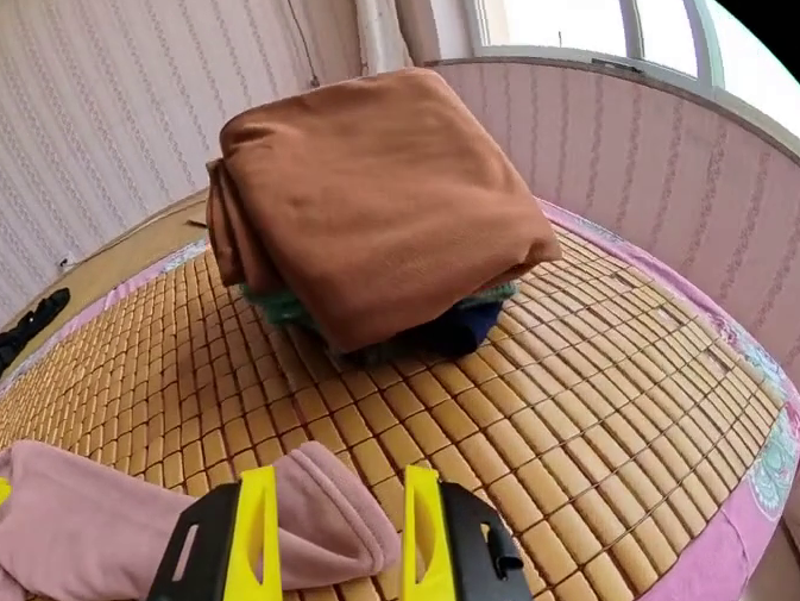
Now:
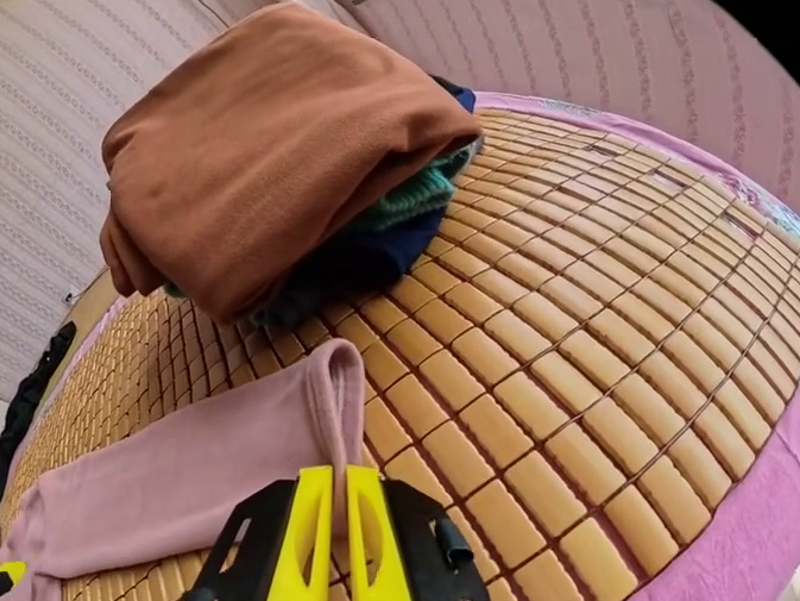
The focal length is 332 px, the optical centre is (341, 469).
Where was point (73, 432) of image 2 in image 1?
[62, 404]
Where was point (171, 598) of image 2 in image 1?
out of view
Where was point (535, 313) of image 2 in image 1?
[568, 407]
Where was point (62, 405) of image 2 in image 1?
[47, 372]
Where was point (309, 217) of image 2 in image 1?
[449, 292]
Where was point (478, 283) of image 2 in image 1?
[528, 373]
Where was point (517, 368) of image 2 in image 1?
[557, 445]
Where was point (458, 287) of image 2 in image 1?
[513, 372]
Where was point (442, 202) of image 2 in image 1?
[505, 298]
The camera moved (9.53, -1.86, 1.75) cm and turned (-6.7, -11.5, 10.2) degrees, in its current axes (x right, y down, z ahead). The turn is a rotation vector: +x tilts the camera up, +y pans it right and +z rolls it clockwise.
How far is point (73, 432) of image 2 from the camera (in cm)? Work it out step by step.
Match in image 1: (62, 404)
Lens distortion: too large to triangulate
Depth by eye ≈ 46.2 cm
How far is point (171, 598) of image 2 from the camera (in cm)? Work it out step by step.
Match in image 1: out of view, so can't triangulate
Depth by eye ≈ 21.5 cm
